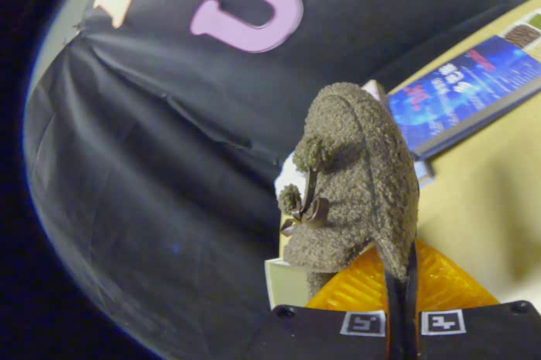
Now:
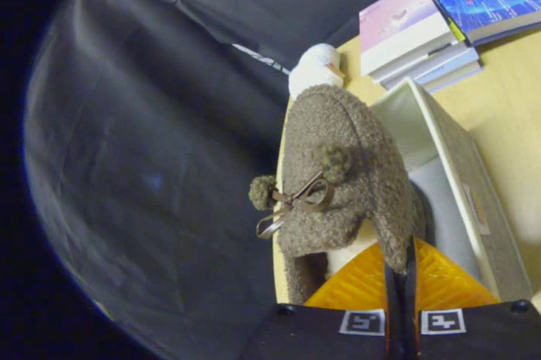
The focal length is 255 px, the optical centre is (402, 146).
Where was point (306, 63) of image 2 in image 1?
[288, 170]
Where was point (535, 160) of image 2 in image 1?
[480, 268]
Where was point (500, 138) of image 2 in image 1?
[450, 248]
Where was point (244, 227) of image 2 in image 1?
[257, 299]
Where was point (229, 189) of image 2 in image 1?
[240, 269]
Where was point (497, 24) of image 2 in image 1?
[440, 135]
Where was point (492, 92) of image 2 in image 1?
[444, 201]
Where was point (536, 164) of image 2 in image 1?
[482, 272]
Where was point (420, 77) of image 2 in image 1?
hidden
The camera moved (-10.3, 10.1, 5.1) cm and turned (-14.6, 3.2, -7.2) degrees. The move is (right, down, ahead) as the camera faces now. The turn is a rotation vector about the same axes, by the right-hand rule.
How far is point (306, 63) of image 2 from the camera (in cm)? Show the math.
Match in image 1: (288, 170)
Lens distortion: too large to triangulate
Estimated depth ≈ 53.6 cm
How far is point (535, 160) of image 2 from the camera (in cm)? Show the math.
Match in image 1: (480, 268)
Lens distortion: too large to triangulate
Estimated depth ≈ 30.1 cm
